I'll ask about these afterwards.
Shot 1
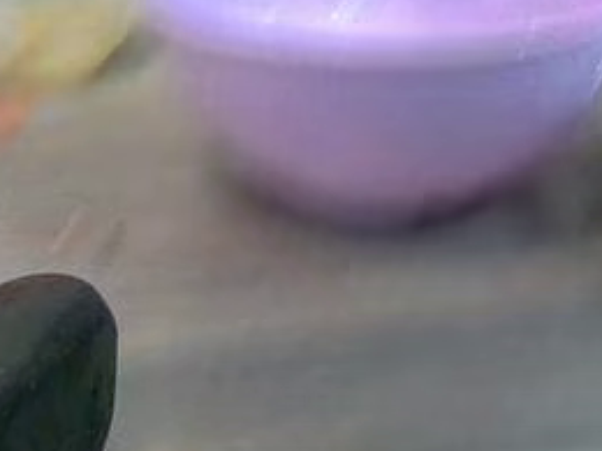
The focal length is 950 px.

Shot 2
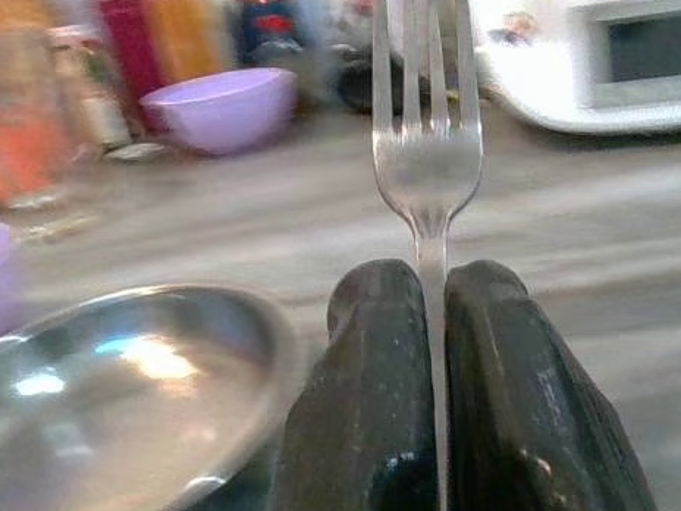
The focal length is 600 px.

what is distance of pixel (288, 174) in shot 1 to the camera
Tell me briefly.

Roughly 25.4 centimetres from the viewpoint.

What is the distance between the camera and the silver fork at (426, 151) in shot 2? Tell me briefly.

It's about 12.0 centimetres away.

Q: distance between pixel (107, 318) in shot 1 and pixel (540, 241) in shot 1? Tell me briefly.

17.8 centimetres

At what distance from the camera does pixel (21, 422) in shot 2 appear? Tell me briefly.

That's 24.0 centimetres.

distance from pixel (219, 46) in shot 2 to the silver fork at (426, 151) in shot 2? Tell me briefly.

That's roughly 62.5 centimetres.

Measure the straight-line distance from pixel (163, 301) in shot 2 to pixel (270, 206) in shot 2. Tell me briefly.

Around 19.0 centimetres, point to point.

